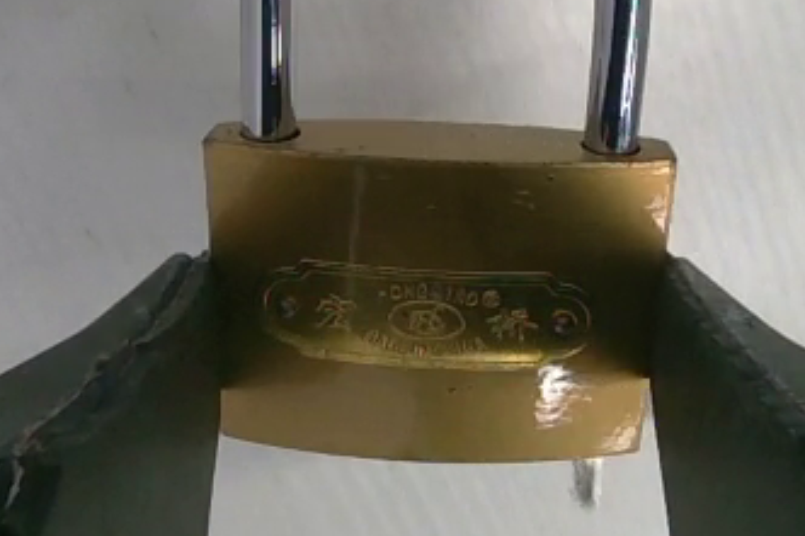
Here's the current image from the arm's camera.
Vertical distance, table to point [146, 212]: 0 mm.
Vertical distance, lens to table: 190 mm.
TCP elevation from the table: 50 mm.
